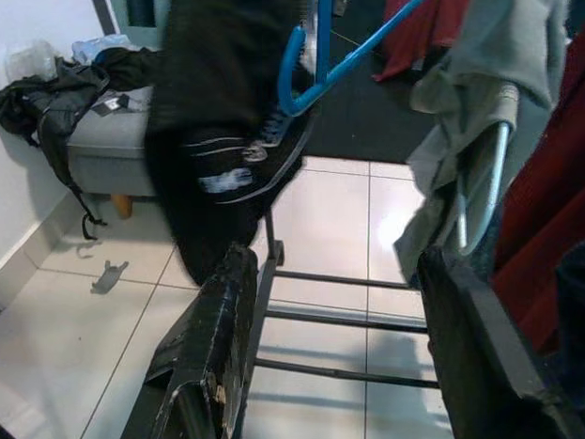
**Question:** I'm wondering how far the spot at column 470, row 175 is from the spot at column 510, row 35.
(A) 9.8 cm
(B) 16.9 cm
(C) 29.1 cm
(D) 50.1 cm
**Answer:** A

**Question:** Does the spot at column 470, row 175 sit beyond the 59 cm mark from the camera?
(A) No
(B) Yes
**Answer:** A

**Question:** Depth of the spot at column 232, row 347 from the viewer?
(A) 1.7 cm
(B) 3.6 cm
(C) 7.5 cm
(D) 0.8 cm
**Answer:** C

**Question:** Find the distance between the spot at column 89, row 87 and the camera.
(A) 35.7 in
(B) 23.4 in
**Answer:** A

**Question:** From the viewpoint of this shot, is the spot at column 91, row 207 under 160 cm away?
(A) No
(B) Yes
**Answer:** B

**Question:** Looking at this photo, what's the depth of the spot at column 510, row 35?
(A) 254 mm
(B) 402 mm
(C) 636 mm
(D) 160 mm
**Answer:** A

